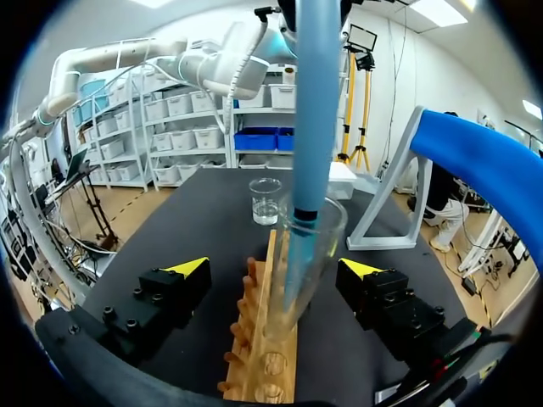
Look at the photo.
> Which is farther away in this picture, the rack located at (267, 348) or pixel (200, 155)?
pixel (200, 155)
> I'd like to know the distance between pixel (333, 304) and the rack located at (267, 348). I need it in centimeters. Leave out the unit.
14.6
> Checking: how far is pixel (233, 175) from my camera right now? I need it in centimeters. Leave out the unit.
60.9
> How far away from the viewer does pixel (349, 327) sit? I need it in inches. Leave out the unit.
6.9
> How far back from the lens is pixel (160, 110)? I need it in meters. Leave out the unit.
1.591
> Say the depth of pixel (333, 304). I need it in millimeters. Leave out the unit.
212
